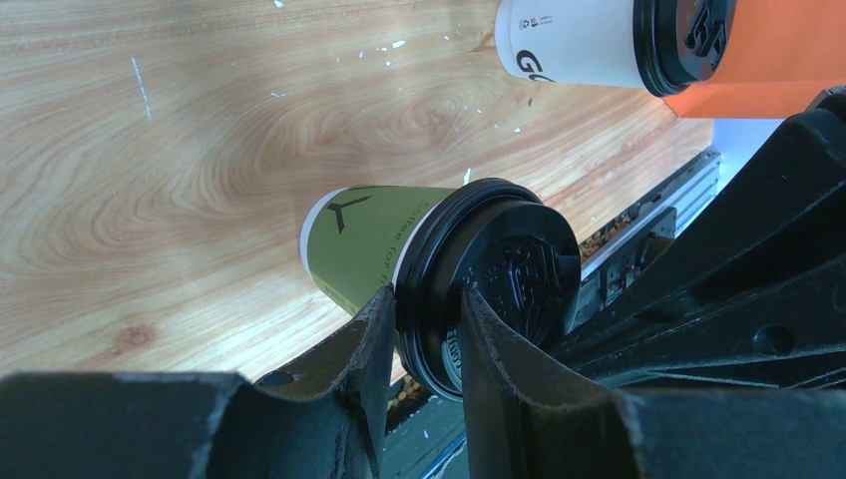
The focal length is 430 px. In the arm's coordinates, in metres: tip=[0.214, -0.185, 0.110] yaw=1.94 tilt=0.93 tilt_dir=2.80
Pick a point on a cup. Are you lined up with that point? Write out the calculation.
Cup: at (644, 44)
Spot straight below the gripper: (353, 263)
Error right in the image: about 0.143 m
Error up in the image: about 0.100 m
Image right, in the arm's axes = (cos(yaw), sin(yaw)) = (cos(1.94), sin(1.94)) = (-0.361, 0.933)
Image up, in the arm's axes = (-sin(yaw), cos(yaw)) = (-0.933, -0.361)
Move = error right * image right + error up * image up = 0.143 * (-0.361, 0.933) + 0.100 * (-0.933, -0.361) = (-0.145, 0.097) m
Goal = tip + move = (0.214, -0.185) + (-0.145, 0.097) = (0.069, -0.088) m
Distance to move = sqrt((-0.145)^2 + 0.097^2) = 0.174 m
Lined up (within 0.02 m)? 0.174 >= 0.02, so no
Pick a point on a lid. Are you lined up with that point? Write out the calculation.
Lid: at (682, 27)
Spot straight below the gripper: (353, 263)
Error right in the image: about 0.157 m
Error up in the image: about 0.109 m
Image right, in the arm's axes = (cos(yaw), sin(yaw)) = (cos(1.94), sin(1.94)) = (-0.361, 0.933)
Image up, in the arm's axes = (-sin(yaw), cos(yaw)) = (-0.933, -0.361)
Move = error right * image right + error up * image up = 0.157 * (-0.361, 0.933) + 0.109 * (-0.933, -0.361) = (-0.158, 0.107) m
Goal = tip + move = (0.214, -0.185) + (-0.158, 0.107) = (0.056, -0.078) m
Distance to move = sqrt((-0.158)^2 + 0.107^2) = 0.191 m
Lined up (within 0.02 m)? 0.191 >= 0.02, so no
